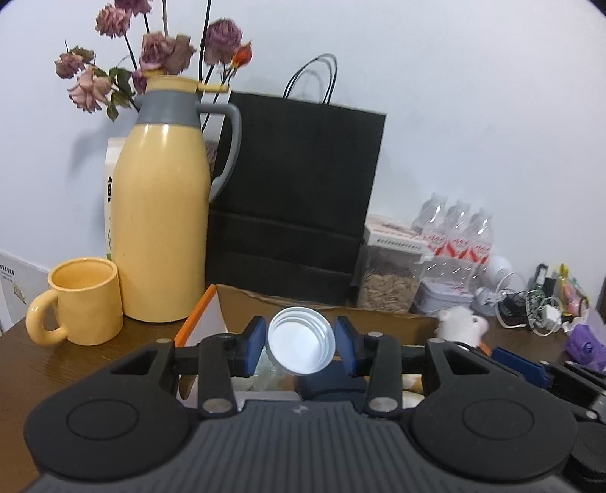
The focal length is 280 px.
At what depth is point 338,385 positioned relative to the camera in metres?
0.246

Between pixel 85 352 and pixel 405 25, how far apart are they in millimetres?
776

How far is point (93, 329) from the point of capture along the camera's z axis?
253 millimetres

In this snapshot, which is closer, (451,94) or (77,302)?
(77,302)

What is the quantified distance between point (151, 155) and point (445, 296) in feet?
1.648

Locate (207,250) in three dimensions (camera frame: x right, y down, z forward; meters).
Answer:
(-0.158, -0.004, 0.462)

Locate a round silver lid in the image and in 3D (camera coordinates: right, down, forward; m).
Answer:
(301, 346), at (0.000, 0.050, 0.147)

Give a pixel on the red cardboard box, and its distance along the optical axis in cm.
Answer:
[205, 309], 27.8 cm

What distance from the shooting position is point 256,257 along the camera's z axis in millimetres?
462

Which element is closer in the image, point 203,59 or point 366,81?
point 203,59

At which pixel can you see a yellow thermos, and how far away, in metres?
[159, 227], 0.301 metres

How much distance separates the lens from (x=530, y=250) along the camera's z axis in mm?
566

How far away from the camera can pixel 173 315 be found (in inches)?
13.37

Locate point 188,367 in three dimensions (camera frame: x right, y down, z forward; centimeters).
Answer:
(-4.1, 4.2, 9.1)

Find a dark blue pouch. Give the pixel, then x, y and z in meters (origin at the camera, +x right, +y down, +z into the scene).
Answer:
[330,383], at (0.028, 0.124, 0.250)

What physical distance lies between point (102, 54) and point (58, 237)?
0.504 metres

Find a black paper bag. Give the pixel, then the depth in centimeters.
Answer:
(295, 197), 43.7 centimeters

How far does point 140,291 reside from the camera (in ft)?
1.022

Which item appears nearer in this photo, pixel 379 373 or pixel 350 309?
pixel 379 373

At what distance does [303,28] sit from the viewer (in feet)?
1.423

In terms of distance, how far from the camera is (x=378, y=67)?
0.458 meters

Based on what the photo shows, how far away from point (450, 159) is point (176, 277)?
1.806 ft

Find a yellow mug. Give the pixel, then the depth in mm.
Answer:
(83, 299), 237 mm
